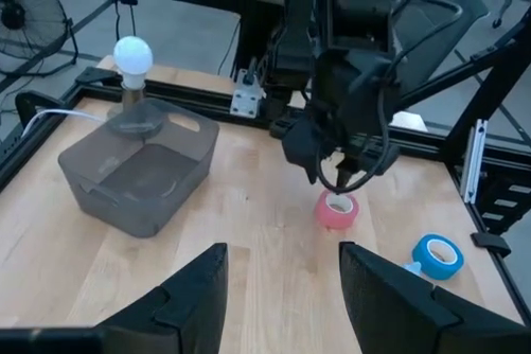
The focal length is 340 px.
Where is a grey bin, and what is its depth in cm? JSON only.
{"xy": [136, 167], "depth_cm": 53.3}
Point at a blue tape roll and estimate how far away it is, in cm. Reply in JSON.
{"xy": [442, 265], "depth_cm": 46.1}
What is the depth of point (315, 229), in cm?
50.6
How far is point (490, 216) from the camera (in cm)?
76.0
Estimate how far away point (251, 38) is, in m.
0.777
